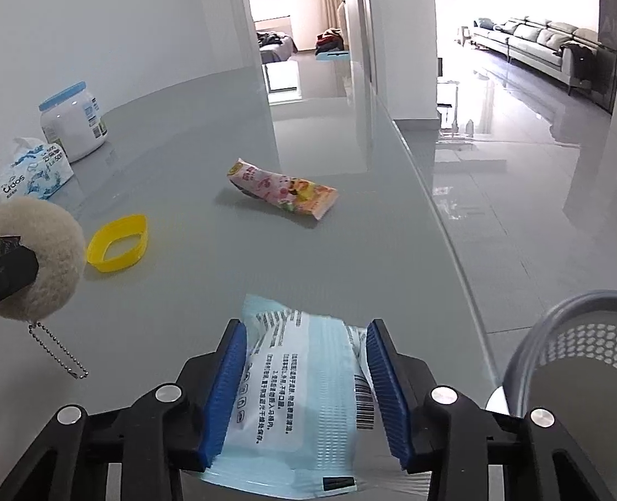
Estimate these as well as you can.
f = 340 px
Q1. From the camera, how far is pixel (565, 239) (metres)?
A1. 1.25m

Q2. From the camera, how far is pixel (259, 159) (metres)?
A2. 0.44m

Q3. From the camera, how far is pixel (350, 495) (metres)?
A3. 0.14m

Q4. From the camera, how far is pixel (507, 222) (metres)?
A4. 1.38m

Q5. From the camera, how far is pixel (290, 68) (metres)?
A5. 0.89m

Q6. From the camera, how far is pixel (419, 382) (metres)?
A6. 0.08m

